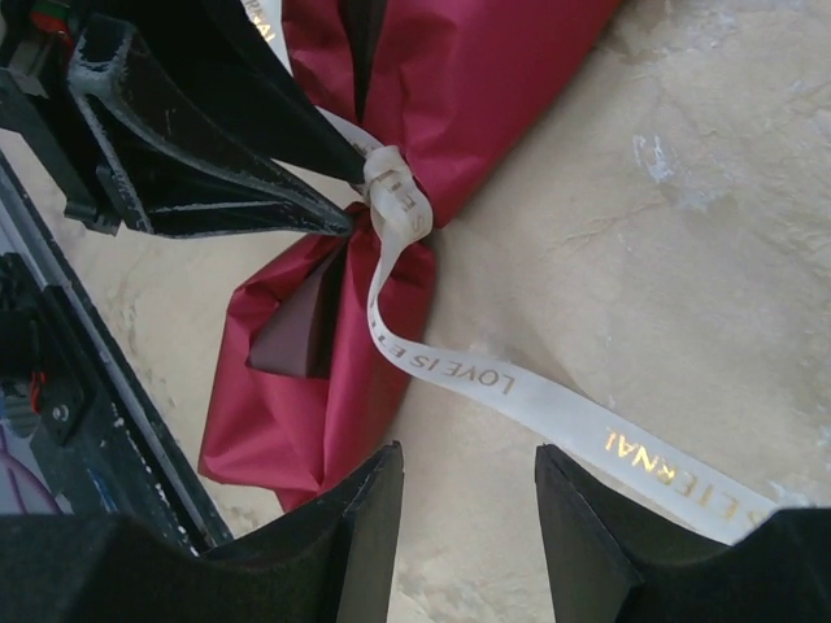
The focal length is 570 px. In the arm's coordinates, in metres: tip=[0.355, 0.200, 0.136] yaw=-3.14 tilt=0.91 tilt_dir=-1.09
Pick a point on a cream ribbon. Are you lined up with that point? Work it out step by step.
Cream ribbon: pixel (713, 505)
Spot straight below the gripper: (608, 407)
Offset right in the image ~ 0.044 m
Offset up in the image ~ -0.038 m
Image right, in the arm's axes = (cos(yaw), sin(yaw)) = (cos(-3.14), sin(-3.14)) = (-1.000, -0.002)
Image up, in the arm's axes = (-sin(yaw), cos(yaw)) = (0.002, -1.000)
Move = offset right * image right + offset up * image up = 0.044 * (-1.000, -0.002) + (-0.038) * (0.002, -1.000) = (-0.044, 0.038) m
Goal = tip + move = (0.355, 0.200) + (-0.044, 0.038) = (0.311, 0.238) m
Length of the move = sqrt((-0.044)**2 + 0.038**2) = 0.058 m
Lined up (within 0.02 m)? 0.058 >= 0.02, so no
